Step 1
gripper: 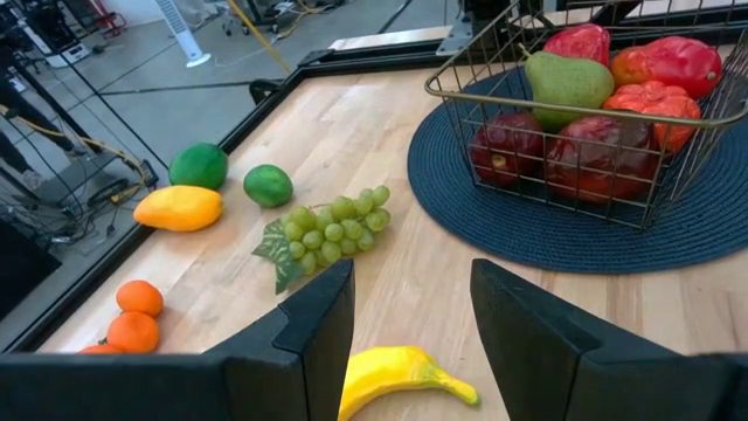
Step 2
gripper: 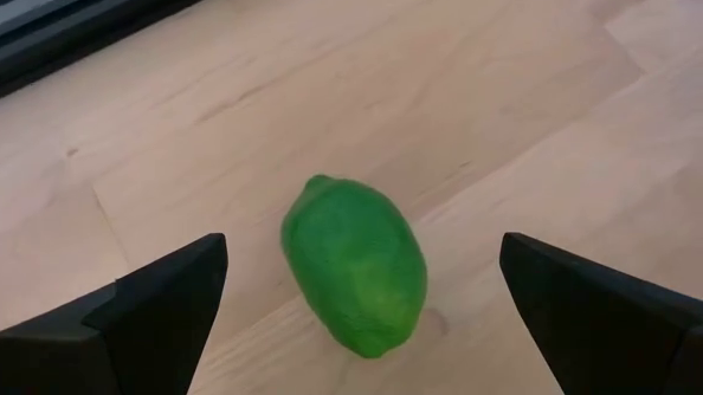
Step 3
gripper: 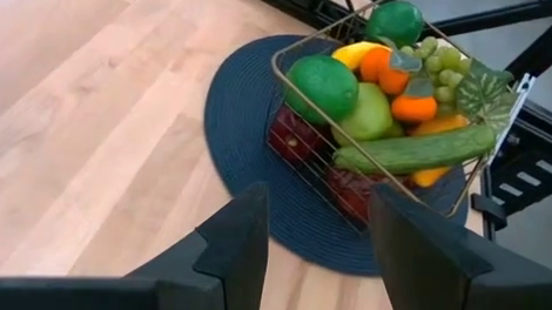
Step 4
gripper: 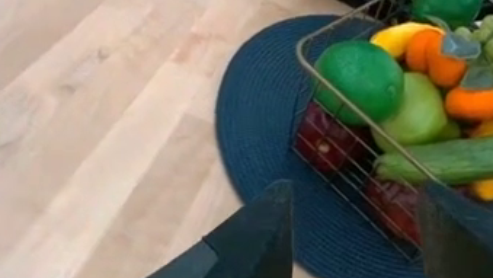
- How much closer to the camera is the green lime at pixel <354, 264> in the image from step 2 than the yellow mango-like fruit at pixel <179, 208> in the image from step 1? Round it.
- 34 cm
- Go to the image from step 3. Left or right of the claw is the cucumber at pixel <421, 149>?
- right
